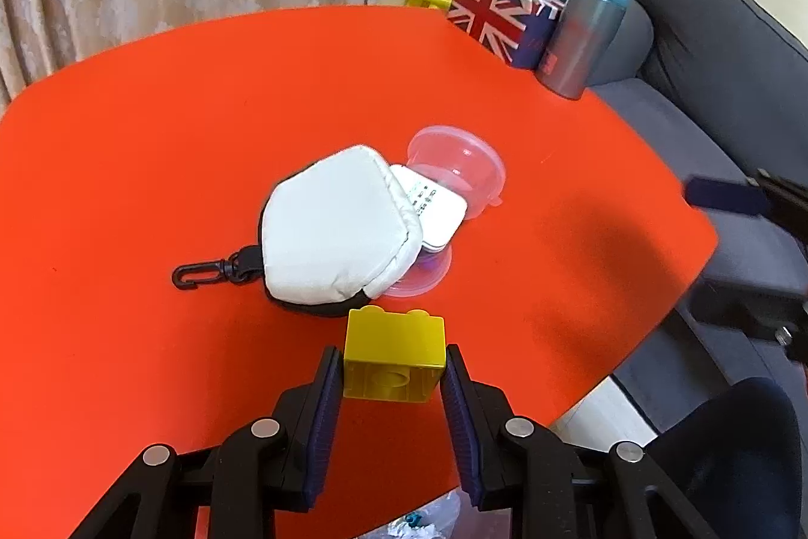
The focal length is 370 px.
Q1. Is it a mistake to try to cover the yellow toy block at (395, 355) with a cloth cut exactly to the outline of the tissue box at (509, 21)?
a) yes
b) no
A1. b

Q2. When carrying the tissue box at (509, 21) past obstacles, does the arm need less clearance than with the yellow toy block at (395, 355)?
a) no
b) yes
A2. a

